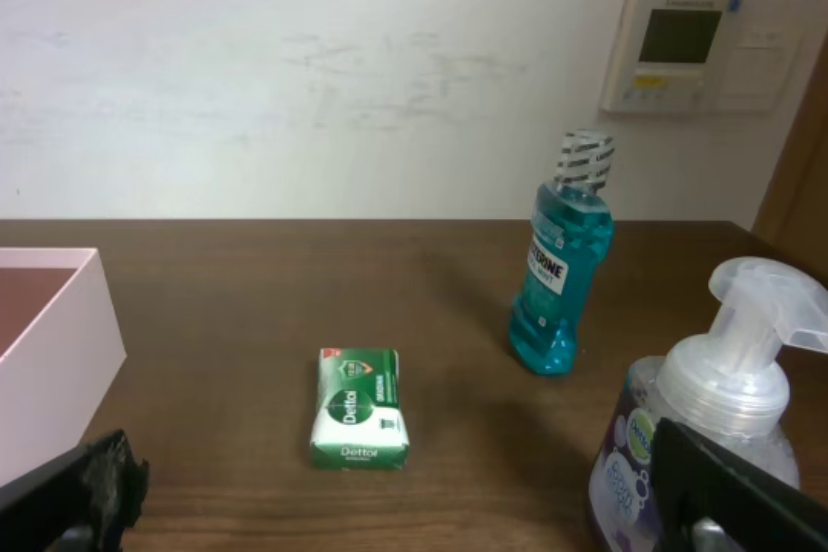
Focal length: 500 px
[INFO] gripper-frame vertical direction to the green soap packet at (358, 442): down
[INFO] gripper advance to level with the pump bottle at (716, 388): 3in
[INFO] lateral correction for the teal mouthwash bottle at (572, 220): 5in right
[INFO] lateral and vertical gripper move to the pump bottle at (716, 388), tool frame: 5in right; 2in down
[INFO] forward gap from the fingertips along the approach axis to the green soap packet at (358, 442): 6in
